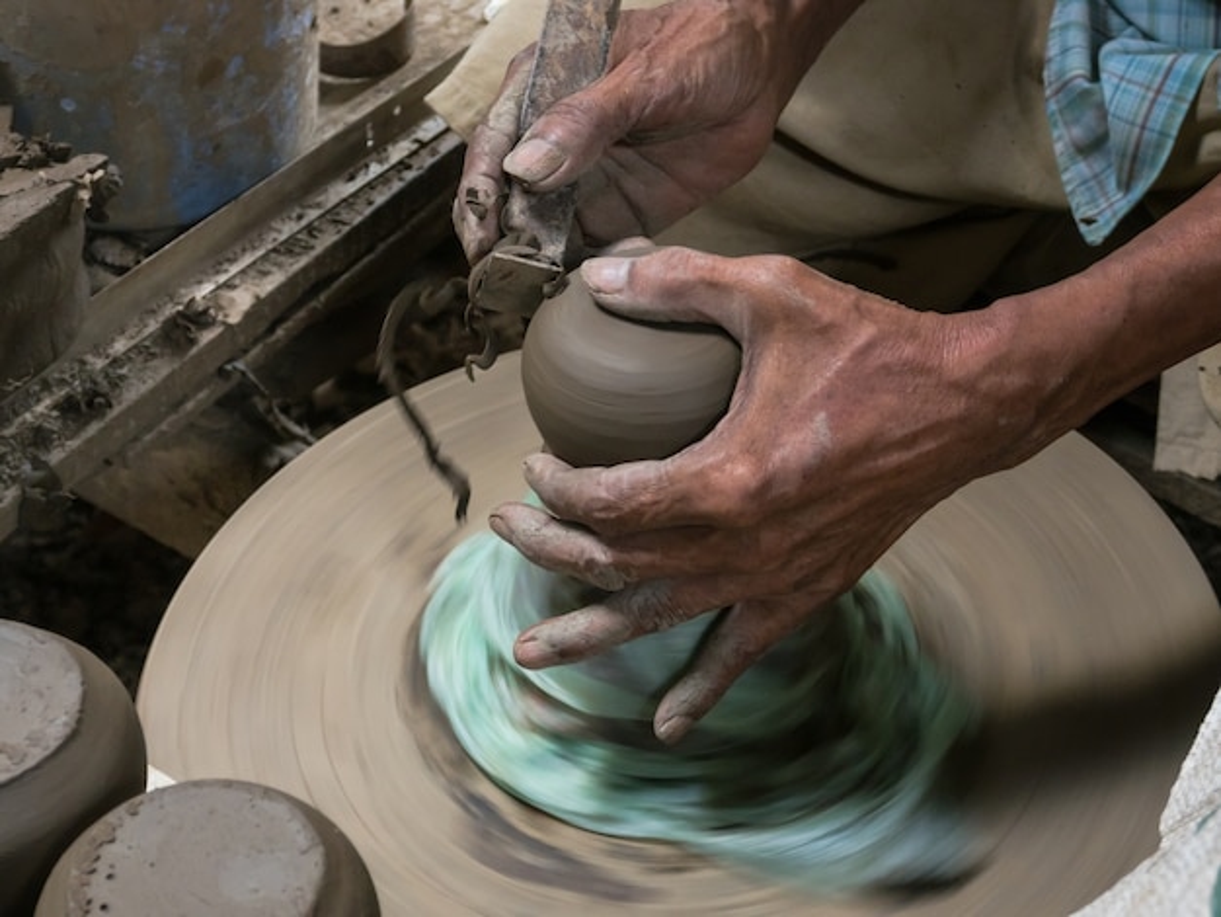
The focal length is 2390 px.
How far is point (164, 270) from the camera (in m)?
1.05
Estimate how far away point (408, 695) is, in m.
0.83
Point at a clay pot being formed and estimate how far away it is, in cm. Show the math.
Position in the image: (623, 381)
Edges: (521, 365), (732, 395)
Apparent size = √((732 - 521)² + (395 - 365)²) = 213 px
Physical size ≈ 6.5 cm
Distance from the camera = focal length · physical size / apparent size = 2390 · 6.5 / 213 = 72.9 cm
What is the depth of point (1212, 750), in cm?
62.8
